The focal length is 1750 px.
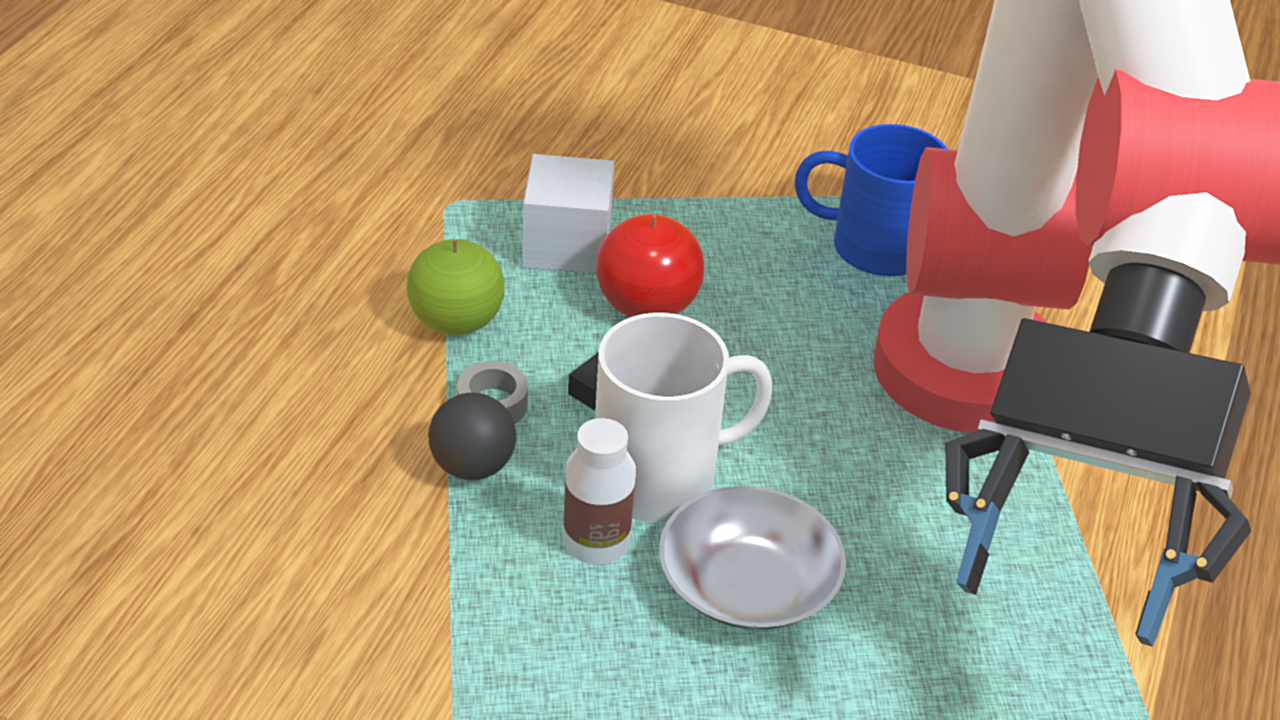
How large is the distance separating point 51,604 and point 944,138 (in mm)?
807

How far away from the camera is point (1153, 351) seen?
2.925ft

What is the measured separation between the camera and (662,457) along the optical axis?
107.9cm

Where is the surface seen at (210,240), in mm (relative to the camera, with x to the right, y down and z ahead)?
(-321, -89, 1305)

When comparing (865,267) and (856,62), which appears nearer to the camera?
(865,267)

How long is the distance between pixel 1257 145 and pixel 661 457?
39.4cm

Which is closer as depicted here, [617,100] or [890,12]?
[617,100]

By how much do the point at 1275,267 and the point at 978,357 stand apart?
5.549 ft

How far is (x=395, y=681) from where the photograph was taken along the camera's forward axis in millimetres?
1015

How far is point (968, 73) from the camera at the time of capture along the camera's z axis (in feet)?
10.01

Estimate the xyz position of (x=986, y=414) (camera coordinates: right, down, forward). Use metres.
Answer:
(0.234, 0.037, 1.180)

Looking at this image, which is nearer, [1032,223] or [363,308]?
[1032,223]

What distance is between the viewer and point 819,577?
3.528 feet

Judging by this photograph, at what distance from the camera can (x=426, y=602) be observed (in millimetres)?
1059

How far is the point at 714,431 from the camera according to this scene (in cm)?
109.1

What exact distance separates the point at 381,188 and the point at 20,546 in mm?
422

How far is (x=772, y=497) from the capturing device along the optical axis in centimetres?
110.5
